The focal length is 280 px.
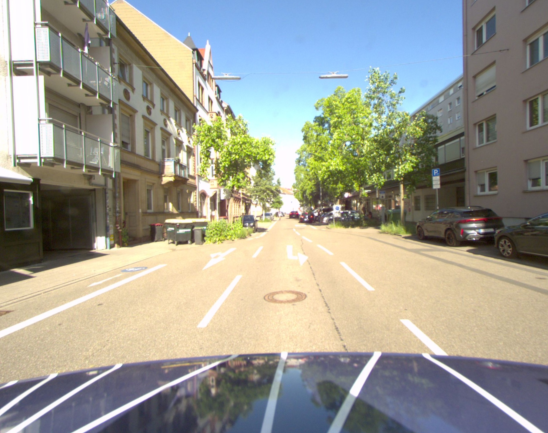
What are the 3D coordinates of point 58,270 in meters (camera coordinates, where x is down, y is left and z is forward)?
(1.72, 6.87, 9.13)

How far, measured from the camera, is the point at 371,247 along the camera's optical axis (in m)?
12.1

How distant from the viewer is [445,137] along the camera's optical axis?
71.3 feet

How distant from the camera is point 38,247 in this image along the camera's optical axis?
933cm

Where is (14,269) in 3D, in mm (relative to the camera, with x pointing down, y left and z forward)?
(1578, 7734, 8568)

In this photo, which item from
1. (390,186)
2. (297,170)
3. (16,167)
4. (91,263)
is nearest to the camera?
(16,167)

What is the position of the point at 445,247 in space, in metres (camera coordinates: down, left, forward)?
(1.34, -7.36, 11.52)

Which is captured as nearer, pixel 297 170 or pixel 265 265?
pixel 265 265

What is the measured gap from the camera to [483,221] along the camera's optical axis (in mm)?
9951

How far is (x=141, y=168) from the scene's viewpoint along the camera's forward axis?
628 inches

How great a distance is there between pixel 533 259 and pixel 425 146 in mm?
12007

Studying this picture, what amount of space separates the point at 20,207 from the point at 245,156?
10134 millimetres

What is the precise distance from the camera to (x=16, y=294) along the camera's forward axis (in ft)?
21.9

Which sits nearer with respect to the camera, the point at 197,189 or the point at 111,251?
the point at 111,251

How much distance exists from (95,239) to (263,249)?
7471 millimetres

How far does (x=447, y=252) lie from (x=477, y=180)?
26.0ft

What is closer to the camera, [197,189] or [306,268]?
[306,268]

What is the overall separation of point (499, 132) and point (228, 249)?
49.0 ft

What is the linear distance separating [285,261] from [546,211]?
37.5 feet

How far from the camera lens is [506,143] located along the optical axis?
13192mm

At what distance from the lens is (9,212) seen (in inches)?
342

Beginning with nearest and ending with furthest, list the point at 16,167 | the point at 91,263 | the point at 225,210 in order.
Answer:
the point at 16,167, the point at 91,263, the point at 225,210

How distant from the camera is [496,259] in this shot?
341 inches
